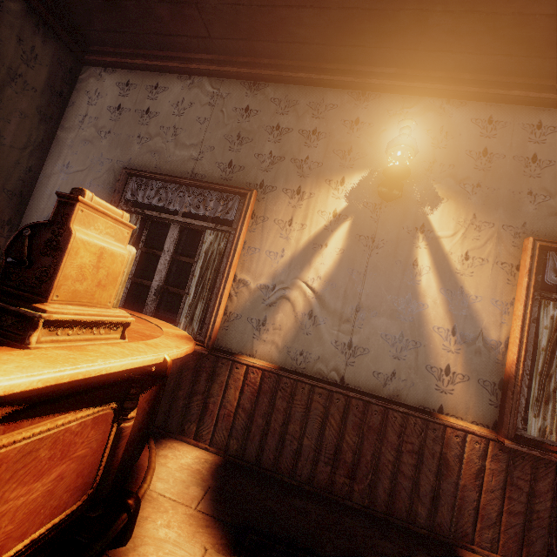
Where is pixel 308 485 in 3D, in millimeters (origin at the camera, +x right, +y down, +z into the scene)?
(246, 1696, 2285)

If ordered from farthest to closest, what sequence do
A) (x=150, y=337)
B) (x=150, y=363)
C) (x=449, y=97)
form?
(x=449, y=97)
(x=150, y=337)
(x=150, y=363)

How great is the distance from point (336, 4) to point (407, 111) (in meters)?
1.11

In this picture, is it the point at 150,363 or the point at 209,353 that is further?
the point at 209,353

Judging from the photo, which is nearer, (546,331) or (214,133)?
(546,331)

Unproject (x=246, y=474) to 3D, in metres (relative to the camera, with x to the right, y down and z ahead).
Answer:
(-0.26, 1.60, 2.27)

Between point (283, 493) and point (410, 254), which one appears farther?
point (410, 254)

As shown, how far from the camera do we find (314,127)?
2889mm

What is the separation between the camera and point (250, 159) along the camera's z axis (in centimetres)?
294

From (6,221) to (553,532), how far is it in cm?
571

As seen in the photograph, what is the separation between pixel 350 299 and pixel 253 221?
4.00 feet

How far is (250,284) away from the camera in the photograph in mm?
2705

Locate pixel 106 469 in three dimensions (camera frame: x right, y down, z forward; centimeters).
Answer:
(-78, 87, 127)

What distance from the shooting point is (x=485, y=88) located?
258 centimetres

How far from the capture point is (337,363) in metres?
2.45

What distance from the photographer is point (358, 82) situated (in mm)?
2801

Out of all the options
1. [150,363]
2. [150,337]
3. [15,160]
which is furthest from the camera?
[15,160]

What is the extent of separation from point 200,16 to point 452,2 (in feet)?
7.35

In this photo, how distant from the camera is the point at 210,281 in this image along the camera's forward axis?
8.93 ft

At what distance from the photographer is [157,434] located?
8.27ft

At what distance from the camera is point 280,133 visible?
2.94 metres

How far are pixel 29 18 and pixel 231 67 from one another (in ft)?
7.07

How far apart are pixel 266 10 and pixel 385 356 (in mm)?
3286
